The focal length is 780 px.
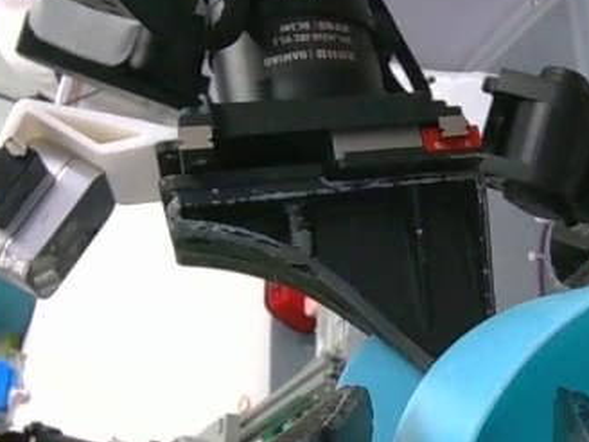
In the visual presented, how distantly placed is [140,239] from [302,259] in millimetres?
2709

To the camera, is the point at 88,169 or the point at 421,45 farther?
the point at 421,45

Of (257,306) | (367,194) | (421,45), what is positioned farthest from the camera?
(257,306)

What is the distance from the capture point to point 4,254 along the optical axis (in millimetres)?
258

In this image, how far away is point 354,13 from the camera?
270 millimetres

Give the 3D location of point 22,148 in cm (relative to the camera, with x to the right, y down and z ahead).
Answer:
(-7.6, -2.0, 25.5)

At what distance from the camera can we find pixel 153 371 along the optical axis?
106.51 inches

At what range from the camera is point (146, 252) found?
2.89 metres

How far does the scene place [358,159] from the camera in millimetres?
246

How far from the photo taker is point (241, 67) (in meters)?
0.27

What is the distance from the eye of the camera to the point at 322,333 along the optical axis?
1.00 meters

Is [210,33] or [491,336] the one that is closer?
[491,336]

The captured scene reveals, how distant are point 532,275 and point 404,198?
16.18 inches

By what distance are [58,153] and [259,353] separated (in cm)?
263.5

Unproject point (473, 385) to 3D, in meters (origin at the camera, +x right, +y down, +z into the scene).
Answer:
(0.033, 0.031, 0.142)

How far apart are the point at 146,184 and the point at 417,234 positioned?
9.0 centimetres

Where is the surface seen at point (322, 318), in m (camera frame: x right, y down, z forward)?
(0.037, 0.125, 1.015)

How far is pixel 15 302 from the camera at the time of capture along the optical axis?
8.976 feet

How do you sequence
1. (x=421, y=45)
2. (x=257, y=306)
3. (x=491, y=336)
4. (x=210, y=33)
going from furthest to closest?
(x=257, y=306) > (x=421, y=45) > (x=210, y=33) > (x=491, y=336)

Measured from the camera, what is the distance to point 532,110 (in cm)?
46.5

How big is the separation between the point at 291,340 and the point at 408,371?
2429mm

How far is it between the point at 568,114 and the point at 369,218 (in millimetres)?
255

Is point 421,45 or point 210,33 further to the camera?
point 421,45
